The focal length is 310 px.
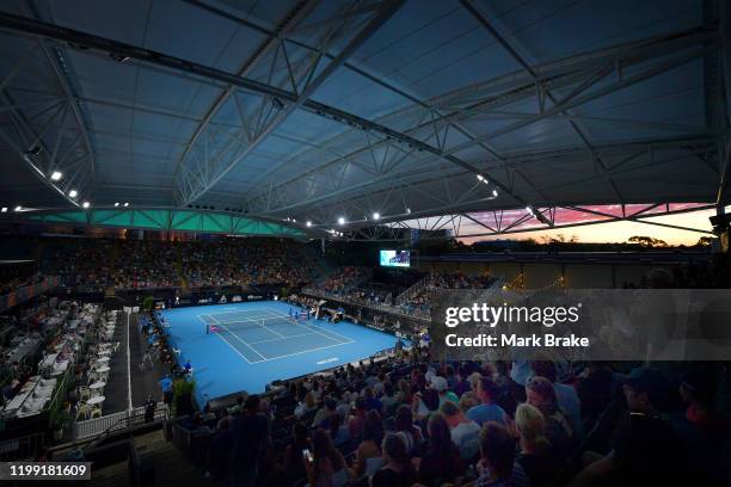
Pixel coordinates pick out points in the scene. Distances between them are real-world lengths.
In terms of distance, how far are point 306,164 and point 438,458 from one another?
14030 mm

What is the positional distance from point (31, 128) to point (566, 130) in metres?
17.1

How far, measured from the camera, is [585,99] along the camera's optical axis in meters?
6.29

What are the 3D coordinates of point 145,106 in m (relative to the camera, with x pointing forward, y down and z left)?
(9.57, -4.18, 6.74)

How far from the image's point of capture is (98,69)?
781cm

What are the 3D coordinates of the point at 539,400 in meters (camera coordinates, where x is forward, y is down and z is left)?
(2.96, 1.48, -1.64)

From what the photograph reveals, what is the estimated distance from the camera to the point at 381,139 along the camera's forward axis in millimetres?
11609

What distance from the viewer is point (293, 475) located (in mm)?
4445

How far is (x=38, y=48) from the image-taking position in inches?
237

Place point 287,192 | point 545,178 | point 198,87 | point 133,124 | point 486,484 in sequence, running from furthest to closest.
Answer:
point 287,192
point 545,178
point 133,124
point 198,87
point 486,484

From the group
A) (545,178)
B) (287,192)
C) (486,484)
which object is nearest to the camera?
(486,484)

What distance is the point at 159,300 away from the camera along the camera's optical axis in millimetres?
31891

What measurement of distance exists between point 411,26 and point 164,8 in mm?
4647

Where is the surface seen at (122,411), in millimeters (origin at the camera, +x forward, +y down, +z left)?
(10492, 5625, 8147)

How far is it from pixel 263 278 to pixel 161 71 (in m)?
35.1

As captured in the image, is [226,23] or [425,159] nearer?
[226,23]

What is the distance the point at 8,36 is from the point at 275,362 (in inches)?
606

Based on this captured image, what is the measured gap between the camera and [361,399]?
6.10m

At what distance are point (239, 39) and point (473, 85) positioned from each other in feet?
18.0

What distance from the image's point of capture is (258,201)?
78.1 feet

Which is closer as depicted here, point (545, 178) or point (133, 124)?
point (133, 124)

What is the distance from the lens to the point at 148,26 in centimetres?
628

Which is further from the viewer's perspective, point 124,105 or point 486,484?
point 124,105
